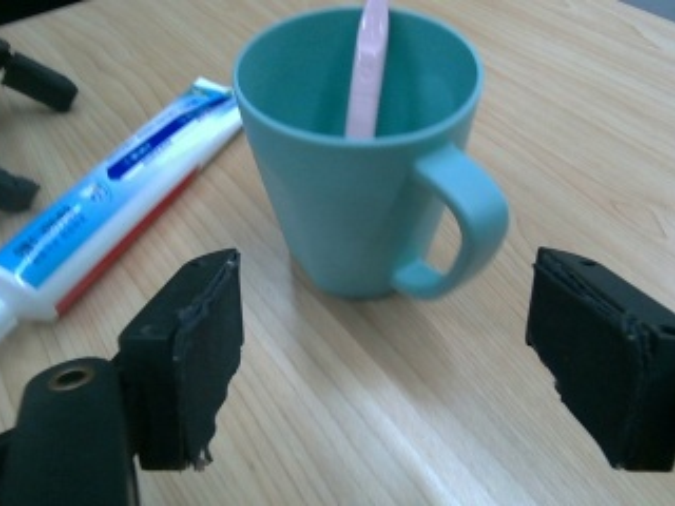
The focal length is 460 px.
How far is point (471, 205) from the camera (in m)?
0.135
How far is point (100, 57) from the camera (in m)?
0.359
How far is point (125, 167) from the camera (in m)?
0.236
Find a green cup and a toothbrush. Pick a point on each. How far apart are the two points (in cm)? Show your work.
Green cup: pixel (361, 192), depth: about 15.3 cm
Toothbrush: pixel (372, 47), depth: about 18.0 cm
Gap in the image plane: about 6.1 cm
Depth gap = 18.0 - 15.3 = 2.7 cm
Straight-line distance = sqrt(gap in the image plane^2 + depth gap^2) = sqrt(6.1^2 + 2.7^2) = 6.7 cm
